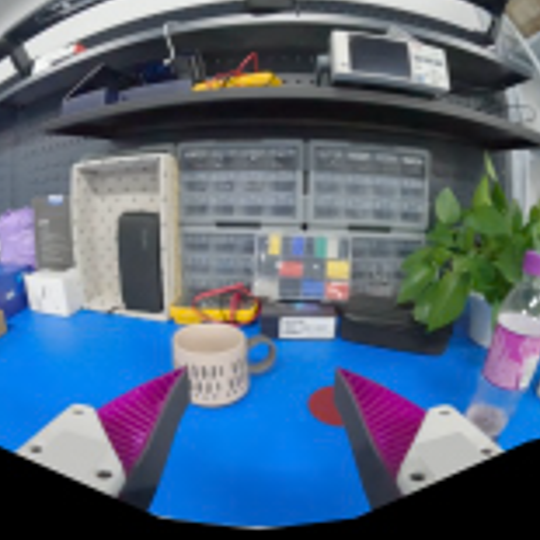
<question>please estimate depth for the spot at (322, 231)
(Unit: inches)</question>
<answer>Around 25.1in.</answer>
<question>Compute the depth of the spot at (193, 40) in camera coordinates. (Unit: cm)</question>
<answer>Around 55.5cm.</answer>
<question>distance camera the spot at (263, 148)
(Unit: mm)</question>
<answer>Around 600mm.</answer>
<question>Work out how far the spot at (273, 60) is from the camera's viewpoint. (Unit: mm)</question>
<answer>Around 683mm.</answer>
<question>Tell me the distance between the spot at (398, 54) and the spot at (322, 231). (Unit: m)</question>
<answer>Around 0.393m.</answer>
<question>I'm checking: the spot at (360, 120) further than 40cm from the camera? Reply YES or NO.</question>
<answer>YES.</answer>
